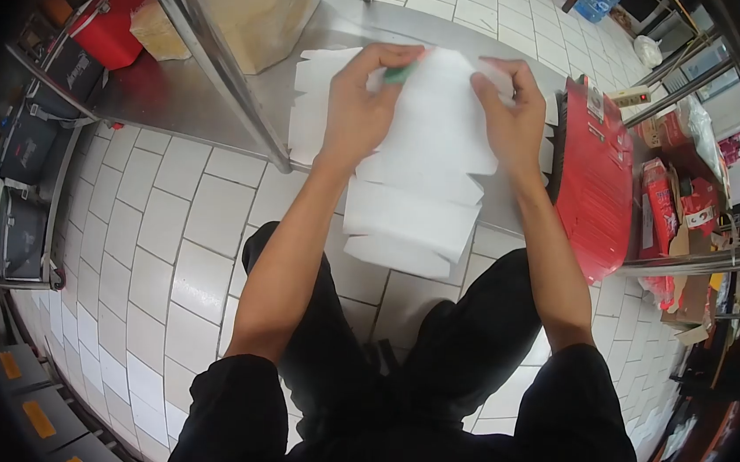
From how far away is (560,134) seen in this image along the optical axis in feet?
1.85

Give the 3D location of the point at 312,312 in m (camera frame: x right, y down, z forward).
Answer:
(-0.087, 0.124, 0.388)

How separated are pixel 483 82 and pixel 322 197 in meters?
0.21

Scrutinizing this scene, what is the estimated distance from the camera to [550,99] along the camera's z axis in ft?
1.93

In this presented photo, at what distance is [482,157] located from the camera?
28.9 cm

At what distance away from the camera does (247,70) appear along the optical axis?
1.740ft

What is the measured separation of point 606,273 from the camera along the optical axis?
46.0cm

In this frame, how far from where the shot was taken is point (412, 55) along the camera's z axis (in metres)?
0.22

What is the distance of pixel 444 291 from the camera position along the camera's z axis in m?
0.69

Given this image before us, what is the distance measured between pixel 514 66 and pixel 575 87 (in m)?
0.53

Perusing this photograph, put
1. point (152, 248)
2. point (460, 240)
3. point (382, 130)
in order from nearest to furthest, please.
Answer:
point (382, 130) → point (460, 240) → point (152, 248)

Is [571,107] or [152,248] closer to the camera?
[571,107]

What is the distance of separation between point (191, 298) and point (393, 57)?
2.608 ft

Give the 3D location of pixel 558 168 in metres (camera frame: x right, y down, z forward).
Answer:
(0.486, -0.155, 0.560)

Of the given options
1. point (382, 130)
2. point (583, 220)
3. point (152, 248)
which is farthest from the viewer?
point (152, 248)

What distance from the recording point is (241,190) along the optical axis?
2.257 feet

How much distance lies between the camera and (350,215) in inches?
15.31

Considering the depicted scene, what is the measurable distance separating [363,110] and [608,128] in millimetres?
702

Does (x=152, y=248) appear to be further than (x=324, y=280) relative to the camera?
Yes

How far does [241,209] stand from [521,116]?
69.1cm

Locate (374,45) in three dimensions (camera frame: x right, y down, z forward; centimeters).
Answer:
(0.3, -17.3, 21.0)

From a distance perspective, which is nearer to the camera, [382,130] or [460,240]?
[382,130]

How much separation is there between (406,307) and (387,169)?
45.5 cm
